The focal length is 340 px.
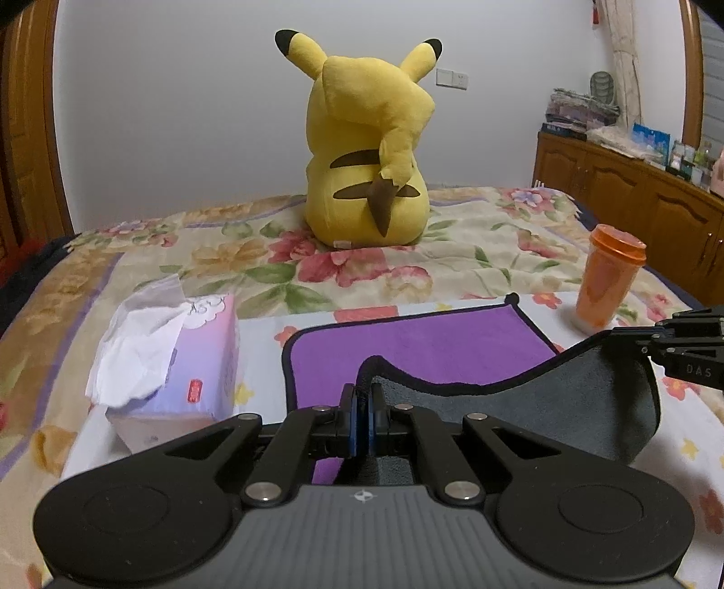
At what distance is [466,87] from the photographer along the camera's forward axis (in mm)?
1346

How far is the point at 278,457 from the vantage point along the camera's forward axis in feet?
0.233

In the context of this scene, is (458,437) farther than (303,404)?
No

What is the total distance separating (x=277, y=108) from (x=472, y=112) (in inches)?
37.52

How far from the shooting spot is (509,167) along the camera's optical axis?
1649 mm

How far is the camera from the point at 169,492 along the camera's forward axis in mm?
52

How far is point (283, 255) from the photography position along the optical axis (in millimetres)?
584

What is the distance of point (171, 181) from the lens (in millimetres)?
1278

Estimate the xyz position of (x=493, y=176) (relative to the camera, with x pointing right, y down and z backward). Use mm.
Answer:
(707, -759, -1665)

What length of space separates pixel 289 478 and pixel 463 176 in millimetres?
1828

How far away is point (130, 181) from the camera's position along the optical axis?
121.1 cm

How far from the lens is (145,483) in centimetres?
5.3

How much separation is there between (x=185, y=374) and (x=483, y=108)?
5.882 ft

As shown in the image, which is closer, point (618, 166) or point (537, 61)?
point (618, 166)

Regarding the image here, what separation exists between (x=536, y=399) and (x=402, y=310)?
0.216 m

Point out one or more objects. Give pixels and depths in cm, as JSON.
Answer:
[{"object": "pink tissue box", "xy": [181, 363], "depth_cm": 22.6}, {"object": "wooden cabinet", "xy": [634, 190], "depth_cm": 103.3}, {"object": "yellow plush toy", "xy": [367, 150], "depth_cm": 52.2}, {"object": "floral bedspread", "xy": [475, 254], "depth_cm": 59.3}]

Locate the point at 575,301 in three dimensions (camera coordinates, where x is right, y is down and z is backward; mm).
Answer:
(323, -20, -447)
